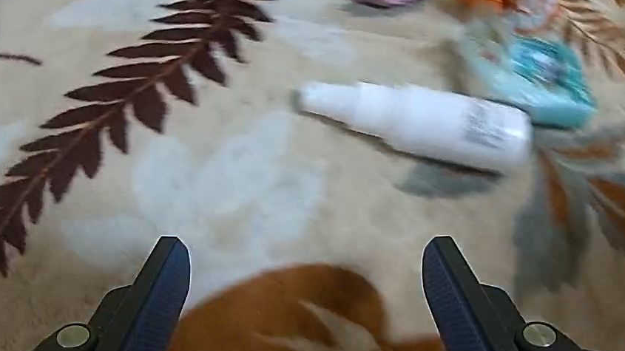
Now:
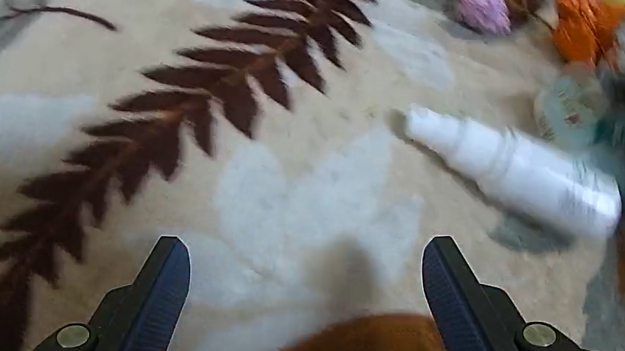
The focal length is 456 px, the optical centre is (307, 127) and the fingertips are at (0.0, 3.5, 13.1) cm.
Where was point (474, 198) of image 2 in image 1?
[383, 155]
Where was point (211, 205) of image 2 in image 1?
[130, 192]
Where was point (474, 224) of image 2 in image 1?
[381, 178]
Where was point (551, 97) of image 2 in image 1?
[464, 52]
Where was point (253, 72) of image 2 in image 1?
[161, 78]
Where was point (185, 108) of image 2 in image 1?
[103, 118]
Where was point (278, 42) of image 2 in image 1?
[182, 50]
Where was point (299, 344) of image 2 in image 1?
[211, 299]
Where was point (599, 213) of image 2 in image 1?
[509, 146]
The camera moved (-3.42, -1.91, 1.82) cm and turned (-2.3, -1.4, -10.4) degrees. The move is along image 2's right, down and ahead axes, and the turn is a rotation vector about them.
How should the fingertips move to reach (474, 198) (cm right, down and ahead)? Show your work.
Same point in image 1: (383, 155)
Lens distortion: too large to triangulate
Estimated depth ≈ 17.4 cm
Right of the camera ≈ 6.8 cm
Down from the camera ≈ 2.9 cm
From the fingertips = (right, down, depth) − fingertips = (6.8, 2.9, 17.4) − (0.0, 3.5, 13.1) = (6.8, -0.6, 4.3) cm
Between the fingers? no
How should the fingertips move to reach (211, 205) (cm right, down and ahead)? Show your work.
Same point in image 1: (130, 192)
Lens distortion: too large to triangulate
Estimated depth ≈ 14.1 cm
Right of the camera = (x − centre x) × depth / focal length = (211 − 307) × 14.1 / 456 = -3.0 cm
Down from the camera = (y − centre y) × depth / focal length = (205 − 127) × 14.1 / 456 = 2.4 cm
From the fingertips = (right, down, depth) − fingertips = (-3.0, 2.4, 14.1) − (0.0, 3.5, 13.1) = (-3.0, -1.1, 1.0) cm
Between the fingers? maybe
